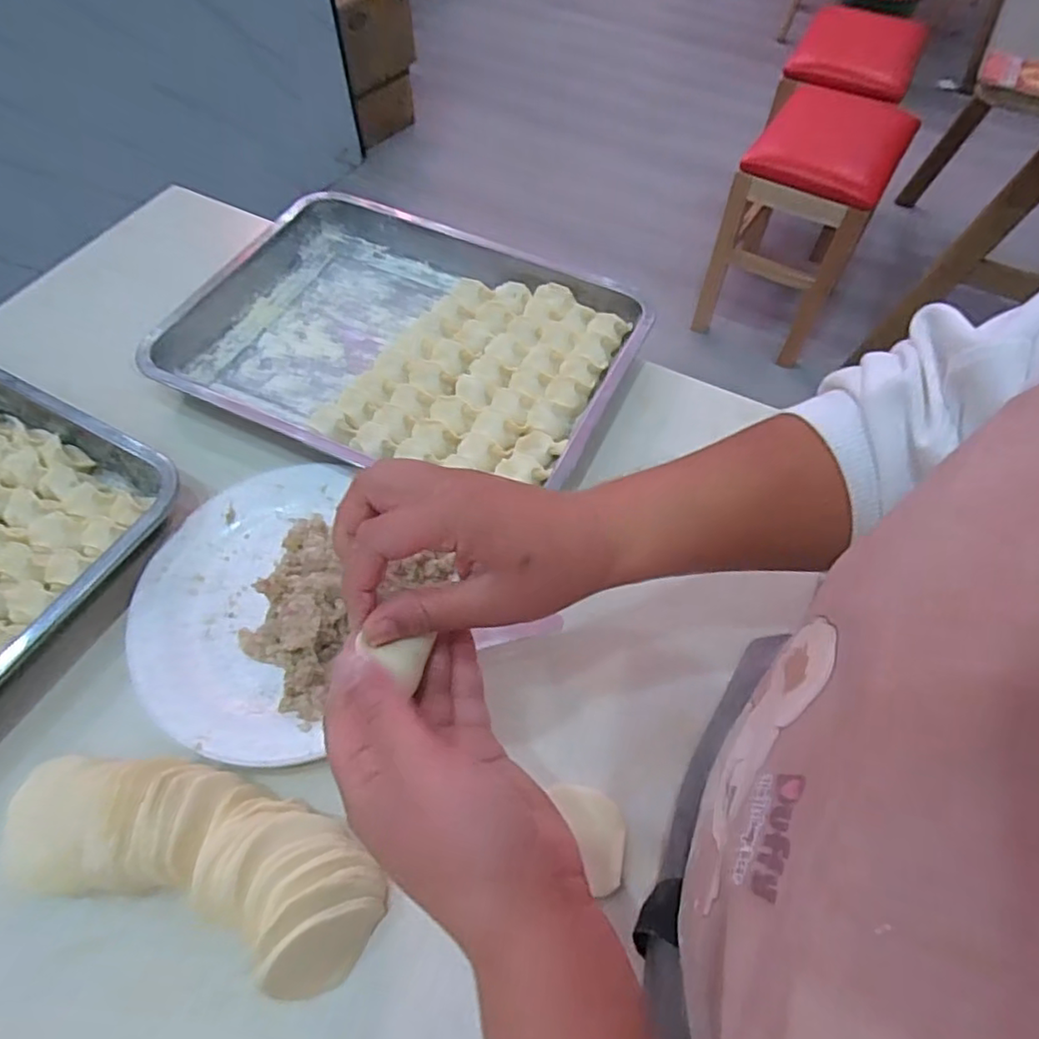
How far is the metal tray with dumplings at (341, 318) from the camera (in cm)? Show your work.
Opposite edges: (191, 295), (594, 435)
True span ≈ 39.4 cm
Span in pixels = sqrt((594 - 191)^2 + (435 - 295)^2) = 427 px
Focal length ≈ 620 px
Distance = focal length * true span / span in pixels = 620 * 39.4 / 427 = 57.2 cm
